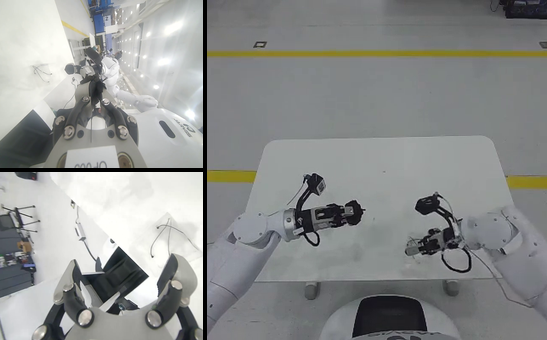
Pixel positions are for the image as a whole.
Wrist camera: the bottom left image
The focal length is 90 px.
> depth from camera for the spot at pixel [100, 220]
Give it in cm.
31.7 cm
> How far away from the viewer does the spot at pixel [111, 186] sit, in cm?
25.3 cm
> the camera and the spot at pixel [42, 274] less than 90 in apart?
no
